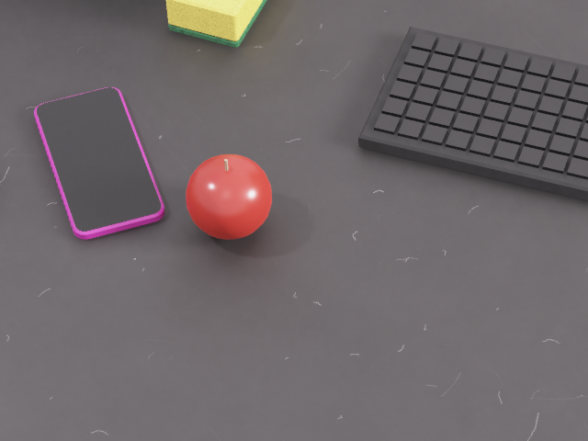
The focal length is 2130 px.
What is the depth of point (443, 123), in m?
1.632
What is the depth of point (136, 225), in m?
1.592
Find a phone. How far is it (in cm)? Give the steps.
Pixel: (98, 163)
Endpoints: (55, 177), (141, 148)
Apparent size = √((141 − 55)² + (177 − 148)²) = 91 px
Real size ≈ 7.0 cm
Distance from the camera = focal length × real size / apparent size = 2130 × 7.0 / 91 = 163.8 cm
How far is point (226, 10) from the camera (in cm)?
169.4
